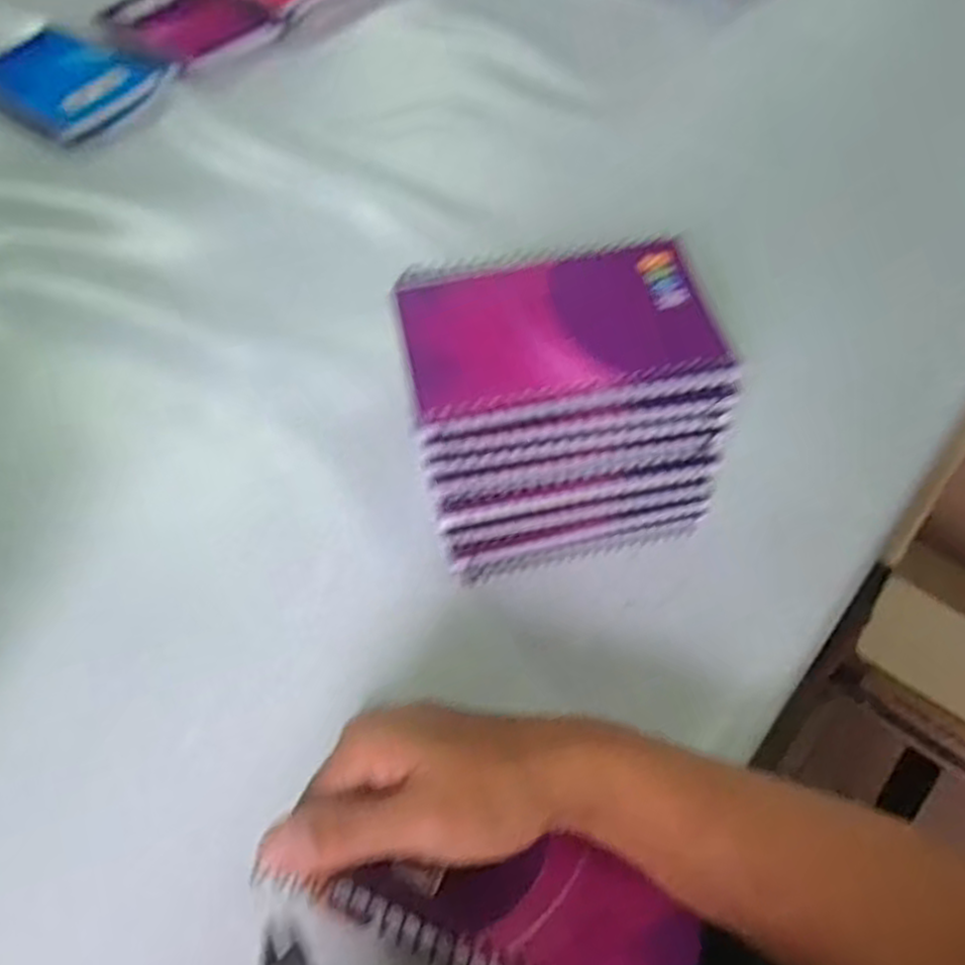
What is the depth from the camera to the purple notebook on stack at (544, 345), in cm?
33.0
